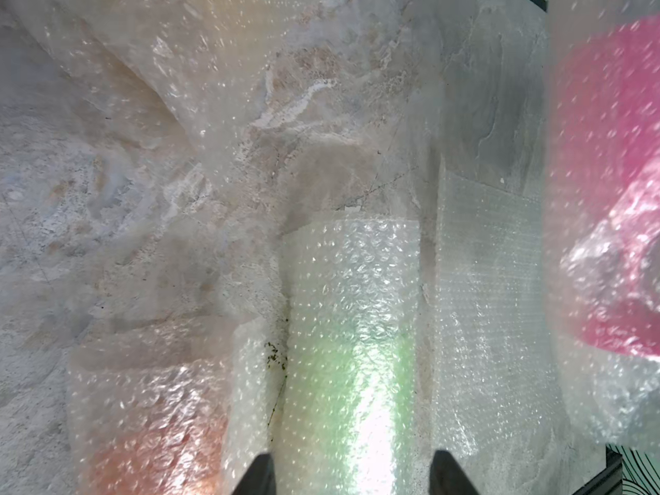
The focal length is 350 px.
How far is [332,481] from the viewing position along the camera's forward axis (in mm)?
234

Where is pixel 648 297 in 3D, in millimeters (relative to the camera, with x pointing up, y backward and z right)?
(-29, -200, 197)

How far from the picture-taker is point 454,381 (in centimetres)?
38.2

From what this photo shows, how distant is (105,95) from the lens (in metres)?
0.230

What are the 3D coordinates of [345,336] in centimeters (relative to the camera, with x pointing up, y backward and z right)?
(-5.9, -24.2, 1.1)

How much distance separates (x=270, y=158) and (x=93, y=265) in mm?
138

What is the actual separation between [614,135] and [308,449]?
0.274m

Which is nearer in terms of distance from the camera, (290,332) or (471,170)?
(290,332)

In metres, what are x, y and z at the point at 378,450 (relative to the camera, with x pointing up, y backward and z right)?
(-0.132, -0.232, 0.034)

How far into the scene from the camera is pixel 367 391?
23.7 centimetres

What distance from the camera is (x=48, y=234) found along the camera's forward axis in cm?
21.4

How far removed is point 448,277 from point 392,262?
16.6cm

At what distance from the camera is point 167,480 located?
6.53 inches

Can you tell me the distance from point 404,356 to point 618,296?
142 mm

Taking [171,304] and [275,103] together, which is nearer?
[171,304]

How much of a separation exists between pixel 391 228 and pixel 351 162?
0.102 metres

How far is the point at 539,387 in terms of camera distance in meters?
0.469

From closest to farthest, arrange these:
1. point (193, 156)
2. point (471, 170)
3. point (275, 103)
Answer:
point (193, 156) → point (275, 103) → point (471, 170)

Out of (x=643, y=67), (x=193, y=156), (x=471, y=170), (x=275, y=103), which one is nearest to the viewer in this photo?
(x=643, y=67)

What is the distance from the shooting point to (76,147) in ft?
0.730

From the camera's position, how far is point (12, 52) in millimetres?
210

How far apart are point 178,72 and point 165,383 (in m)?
0.137

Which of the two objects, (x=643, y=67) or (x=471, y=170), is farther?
(x=471, y=170)
